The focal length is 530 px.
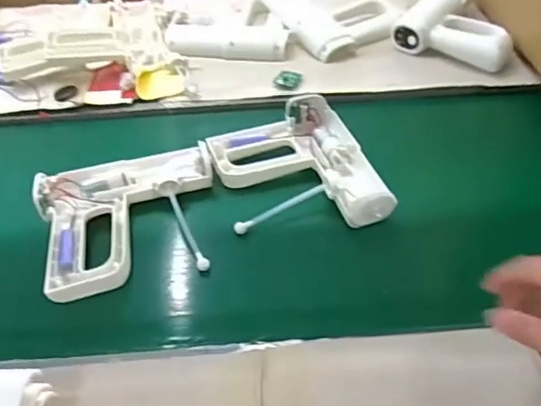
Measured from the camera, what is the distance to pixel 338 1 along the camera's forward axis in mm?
935

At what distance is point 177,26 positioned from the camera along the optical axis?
36.45 inches

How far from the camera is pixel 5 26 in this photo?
97.4cm

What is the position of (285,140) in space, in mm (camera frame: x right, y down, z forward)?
(20, -84, 711)

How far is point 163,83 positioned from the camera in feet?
2.692

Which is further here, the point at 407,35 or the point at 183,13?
the point at 183,13

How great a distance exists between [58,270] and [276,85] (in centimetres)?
42.3

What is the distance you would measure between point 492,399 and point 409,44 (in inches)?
22.90

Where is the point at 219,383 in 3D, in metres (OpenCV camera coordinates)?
(-0.048, 0.168, 0.490)

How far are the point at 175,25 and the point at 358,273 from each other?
538 millimetres

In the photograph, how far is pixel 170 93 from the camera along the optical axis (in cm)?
81.4

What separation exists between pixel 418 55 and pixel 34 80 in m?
0.628

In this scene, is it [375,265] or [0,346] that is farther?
[0,346]

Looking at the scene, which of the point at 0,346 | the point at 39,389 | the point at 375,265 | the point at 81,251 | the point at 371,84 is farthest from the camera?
the point at 0,346

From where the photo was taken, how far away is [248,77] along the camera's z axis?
2.740 ft

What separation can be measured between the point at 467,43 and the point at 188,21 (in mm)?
483

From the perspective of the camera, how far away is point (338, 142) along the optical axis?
70.1 centimetres

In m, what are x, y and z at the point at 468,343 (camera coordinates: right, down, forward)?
(0.186, 0.132, 0.495)

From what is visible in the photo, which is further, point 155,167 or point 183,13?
point 183,13

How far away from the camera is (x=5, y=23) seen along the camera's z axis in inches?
38.99

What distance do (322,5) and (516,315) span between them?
27.95 inches

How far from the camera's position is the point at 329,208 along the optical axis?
678 mm

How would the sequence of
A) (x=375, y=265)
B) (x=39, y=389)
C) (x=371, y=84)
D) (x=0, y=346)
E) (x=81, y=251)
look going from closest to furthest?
(x=39, y=389)
(x=81, y=251)
(x=375, y=265)
(x=371, y=84)
(x=0, y=346)
